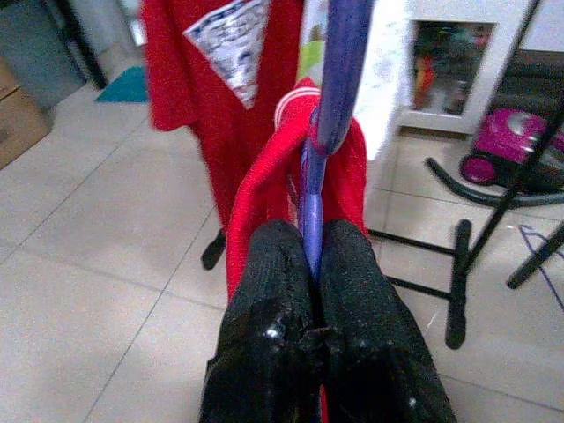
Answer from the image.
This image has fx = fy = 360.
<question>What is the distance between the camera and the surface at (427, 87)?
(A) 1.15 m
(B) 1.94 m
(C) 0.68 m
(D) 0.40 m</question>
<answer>(A) 1.15 m</answer>
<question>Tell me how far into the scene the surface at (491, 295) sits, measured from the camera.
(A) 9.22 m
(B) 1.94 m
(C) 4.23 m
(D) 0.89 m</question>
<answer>(D) 0.89 m</answer>
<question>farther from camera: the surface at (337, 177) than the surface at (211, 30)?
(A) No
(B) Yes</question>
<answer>(A) No</answer>
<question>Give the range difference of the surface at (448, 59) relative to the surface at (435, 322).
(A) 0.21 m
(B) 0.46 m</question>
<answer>(A) 0.21 m</answer>
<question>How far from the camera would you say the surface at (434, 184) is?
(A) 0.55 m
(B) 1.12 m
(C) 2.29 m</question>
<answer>(B) 1.12 m</answer>
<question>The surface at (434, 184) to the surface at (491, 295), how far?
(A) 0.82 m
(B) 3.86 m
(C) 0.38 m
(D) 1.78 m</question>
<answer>(C) 0.38 m</answer>
